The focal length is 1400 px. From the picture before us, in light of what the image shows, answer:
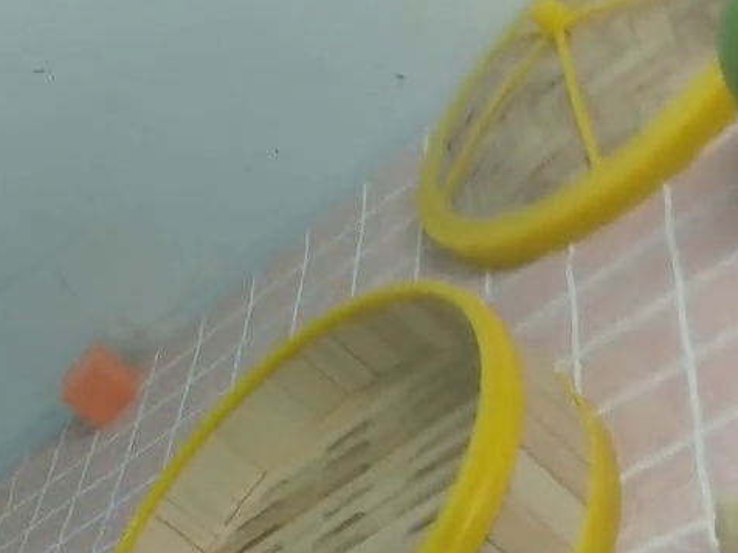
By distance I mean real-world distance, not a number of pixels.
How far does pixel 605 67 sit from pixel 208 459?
243 mm

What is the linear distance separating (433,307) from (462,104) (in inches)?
8.22

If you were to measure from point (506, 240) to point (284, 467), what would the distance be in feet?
0.463

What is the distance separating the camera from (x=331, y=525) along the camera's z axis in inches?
21.80

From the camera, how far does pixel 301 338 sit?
23.47 inches

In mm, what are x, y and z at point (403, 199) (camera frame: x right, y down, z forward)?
(19, -42, 782)

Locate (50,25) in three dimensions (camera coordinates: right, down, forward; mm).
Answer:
(-181, -142, 802)

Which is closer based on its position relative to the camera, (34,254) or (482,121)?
(482,121)

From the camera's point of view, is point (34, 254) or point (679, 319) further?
point (34, 254)

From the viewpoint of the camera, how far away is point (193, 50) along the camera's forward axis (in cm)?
80.9

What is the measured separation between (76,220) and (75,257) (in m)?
0.029

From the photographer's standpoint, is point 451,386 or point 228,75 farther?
point 228,75

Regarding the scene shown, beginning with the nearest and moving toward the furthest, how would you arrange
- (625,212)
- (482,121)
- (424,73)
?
1. (625,212)
2. (482,121)
3. (424,73)

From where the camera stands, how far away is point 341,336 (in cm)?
59.0

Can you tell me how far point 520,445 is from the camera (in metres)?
0.455

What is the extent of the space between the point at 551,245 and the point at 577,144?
4.4 centimetres

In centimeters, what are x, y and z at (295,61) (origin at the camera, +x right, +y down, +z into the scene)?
(-4.2, -12.2, 81.1)

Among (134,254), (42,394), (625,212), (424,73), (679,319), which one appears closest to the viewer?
(679,319)

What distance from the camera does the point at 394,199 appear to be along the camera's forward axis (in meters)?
0.789

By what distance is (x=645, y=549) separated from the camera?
459 millimetres

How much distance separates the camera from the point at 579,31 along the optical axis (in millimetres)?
664

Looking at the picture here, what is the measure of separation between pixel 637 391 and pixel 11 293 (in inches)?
20.47

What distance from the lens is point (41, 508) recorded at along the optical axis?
90.0 centimetres
